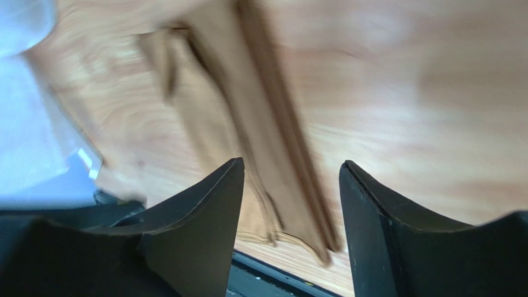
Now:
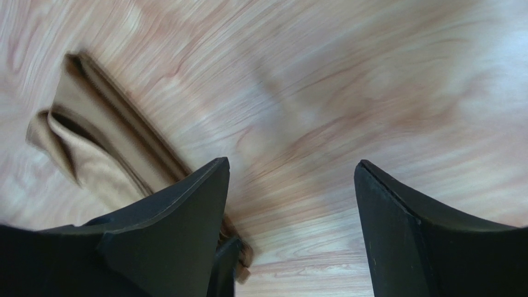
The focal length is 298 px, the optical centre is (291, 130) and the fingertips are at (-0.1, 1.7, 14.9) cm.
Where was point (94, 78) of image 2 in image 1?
[251, 20]
